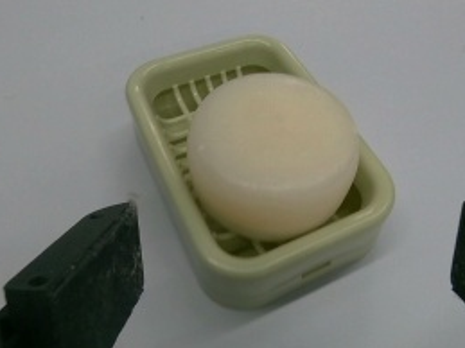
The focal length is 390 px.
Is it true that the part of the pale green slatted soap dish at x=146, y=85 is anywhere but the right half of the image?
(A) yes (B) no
A
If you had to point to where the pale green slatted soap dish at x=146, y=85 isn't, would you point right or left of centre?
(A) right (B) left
A
